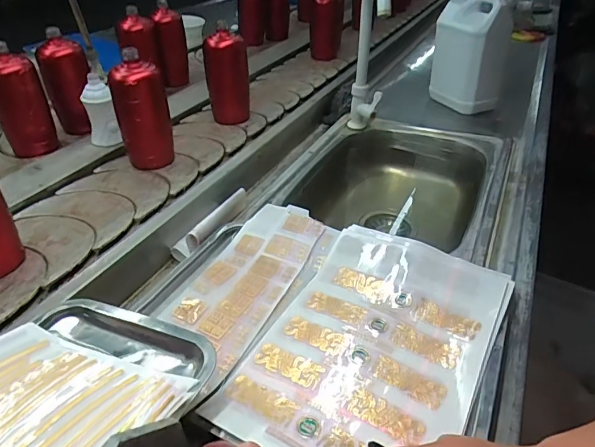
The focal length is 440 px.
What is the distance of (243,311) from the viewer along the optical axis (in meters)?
0.507

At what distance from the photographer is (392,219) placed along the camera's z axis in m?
0.786

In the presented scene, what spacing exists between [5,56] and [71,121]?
0.172 metres

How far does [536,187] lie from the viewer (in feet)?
2.335

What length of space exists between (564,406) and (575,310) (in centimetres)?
23.6

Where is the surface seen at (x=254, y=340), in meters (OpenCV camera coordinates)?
(-0.046, 0.126, 0.475)

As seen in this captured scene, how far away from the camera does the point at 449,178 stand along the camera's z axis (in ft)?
2.798

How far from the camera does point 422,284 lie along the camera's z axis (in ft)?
1.675

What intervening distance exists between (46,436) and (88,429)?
0.104 feet

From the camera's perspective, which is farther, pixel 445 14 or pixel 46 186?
pixel 445 14

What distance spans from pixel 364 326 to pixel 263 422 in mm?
152

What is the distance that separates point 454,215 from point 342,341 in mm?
477

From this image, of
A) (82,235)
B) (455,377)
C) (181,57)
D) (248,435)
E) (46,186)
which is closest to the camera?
(248,435)

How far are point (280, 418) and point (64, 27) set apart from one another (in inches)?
46.27

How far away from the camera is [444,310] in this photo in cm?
48.2

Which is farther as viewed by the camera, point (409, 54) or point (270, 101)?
point (409, 54)

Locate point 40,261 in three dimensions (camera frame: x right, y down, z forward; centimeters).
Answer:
(-32.7, 4.8, 55.9)

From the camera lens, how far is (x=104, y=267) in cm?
53.4

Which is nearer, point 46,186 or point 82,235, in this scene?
point 82,235

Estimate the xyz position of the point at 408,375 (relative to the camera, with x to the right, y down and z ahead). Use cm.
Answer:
(10.6, 14.5, 42.0)

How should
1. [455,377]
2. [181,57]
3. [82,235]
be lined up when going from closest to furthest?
[455,377] < [82,235] < [181,57]

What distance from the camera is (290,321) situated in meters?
0.488

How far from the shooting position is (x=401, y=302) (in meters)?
0.501
